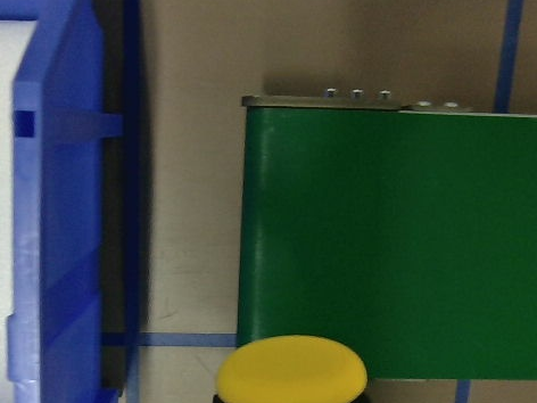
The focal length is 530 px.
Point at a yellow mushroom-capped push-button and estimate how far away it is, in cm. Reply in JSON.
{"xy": [281, 376], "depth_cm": 14.9}
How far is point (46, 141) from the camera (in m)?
0.22
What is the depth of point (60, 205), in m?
0.26
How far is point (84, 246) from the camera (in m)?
0.30
